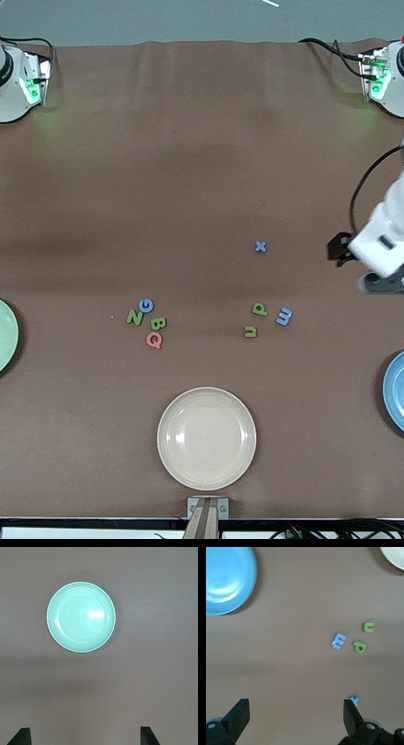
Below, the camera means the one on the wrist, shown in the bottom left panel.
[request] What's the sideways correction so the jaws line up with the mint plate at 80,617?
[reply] 36 mm to the left
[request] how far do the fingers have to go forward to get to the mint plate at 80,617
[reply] 408 mm
